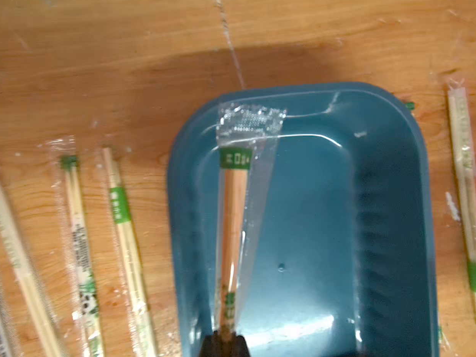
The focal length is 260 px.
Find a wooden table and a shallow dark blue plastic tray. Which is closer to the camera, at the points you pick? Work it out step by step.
Wooden table: at (87, 59), depth ≈ 20.6 cm
Shallow dark blue plastic tray: at (428, 259), depth ≈ 16.9 cm
Comparison: 16.9 < 20.6
Closer to the camera: shallow dark blue plastic tray
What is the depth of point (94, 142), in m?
0.210
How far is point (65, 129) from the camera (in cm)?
20.7
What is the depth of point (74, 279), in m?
0.213
